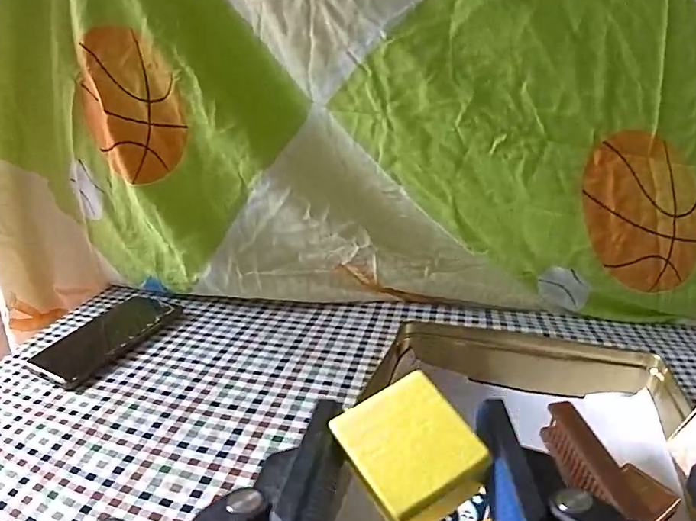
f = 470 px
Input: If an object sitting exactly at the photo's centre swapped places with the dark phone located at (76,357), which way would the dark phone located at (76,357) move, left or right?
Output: right
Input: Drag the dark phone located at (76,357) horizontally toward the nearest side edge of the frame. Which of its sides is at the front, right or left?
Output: left
